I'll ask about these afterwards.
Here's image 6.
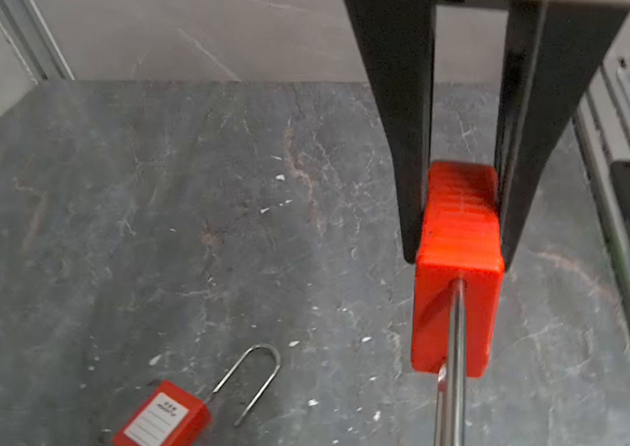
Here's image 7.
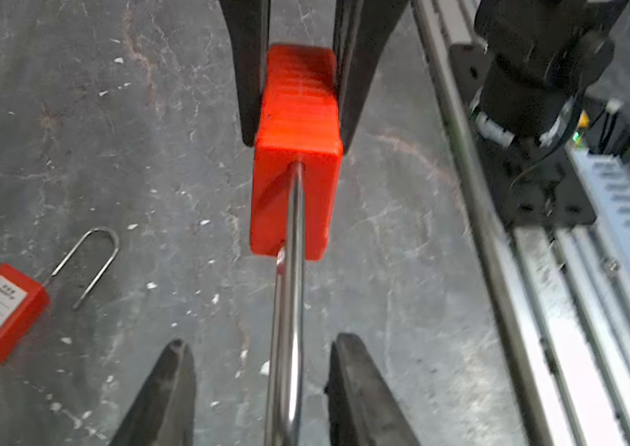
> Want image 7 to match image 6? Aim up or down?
up
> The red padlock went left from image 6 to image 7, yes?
yes
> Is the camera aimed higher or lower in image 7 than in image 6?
lower
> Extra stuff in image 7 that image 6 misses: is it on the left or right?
right
